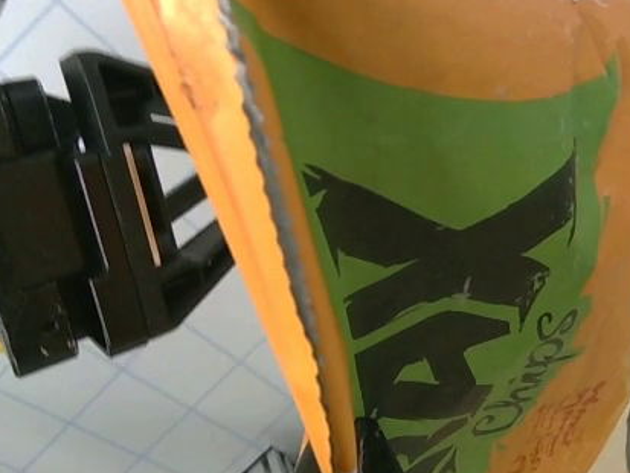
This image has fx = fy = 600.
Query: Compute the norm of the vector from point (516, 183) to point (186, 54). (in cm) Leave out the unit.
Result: 6.7
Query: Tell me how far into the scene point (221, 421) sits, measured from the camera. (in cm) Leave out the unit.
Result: 62.1
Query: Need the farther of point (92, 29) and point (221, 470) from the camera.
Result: point (221, 470)
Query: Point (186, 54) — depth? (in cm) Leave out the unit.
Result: 6.3
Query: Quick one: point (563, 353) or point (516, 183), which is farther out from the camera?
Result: point (563, 353)
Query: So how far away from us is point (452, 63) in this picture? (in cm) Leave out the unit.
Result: 9.1
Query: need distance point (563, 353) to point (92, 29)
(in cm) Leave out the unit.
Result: 40.4
